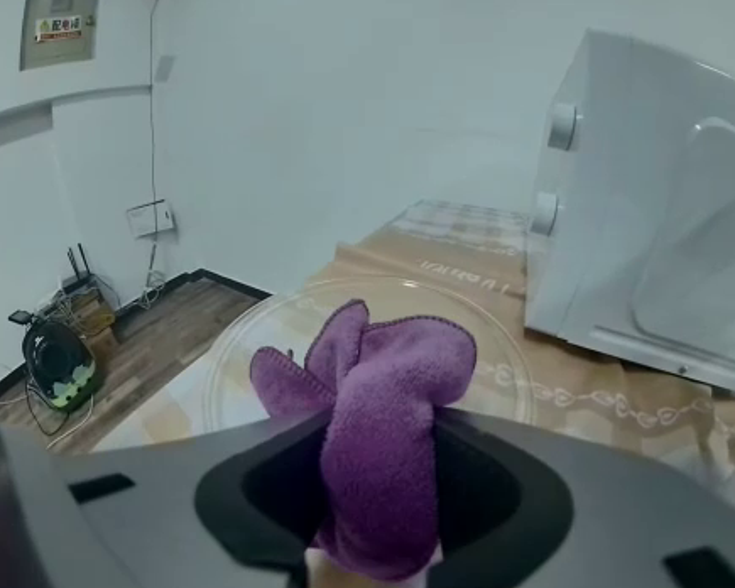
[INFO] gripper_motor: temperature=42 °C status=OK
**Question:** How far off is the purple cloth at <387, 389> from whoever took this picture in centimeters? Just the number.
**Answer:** 8.9

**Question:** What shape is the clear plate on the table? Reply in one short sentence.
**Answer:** The clear plate is round.

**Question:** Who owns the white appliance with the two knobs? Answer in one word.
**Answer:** Unknown

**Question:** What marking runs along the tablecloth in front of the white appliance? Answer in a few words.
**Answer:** A chain of white hearts

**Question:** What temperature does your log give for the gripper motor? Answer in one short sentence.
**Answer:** The log gives the gripper motor temperature as 42 °C.

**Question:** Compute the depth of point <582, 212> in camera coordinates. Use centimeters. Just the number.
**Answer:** 13.9

